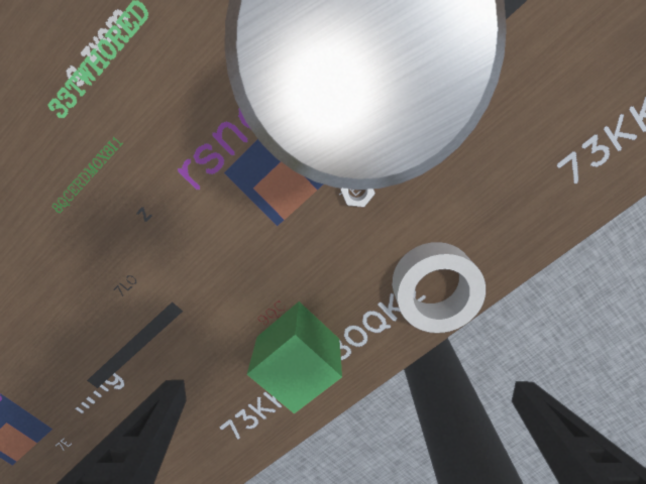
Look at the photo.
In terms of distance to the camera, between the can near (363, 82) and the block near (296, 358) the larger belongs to the block.
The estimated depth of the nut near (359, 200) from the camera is 22.2 centimetres.
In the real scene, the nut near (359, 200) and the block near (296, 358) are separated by 9.3 centimetres, point to point.
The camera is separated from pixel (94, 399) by 27.7 centimetres.
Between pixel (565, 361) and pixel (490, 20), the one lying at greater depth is pixel (565, 361).
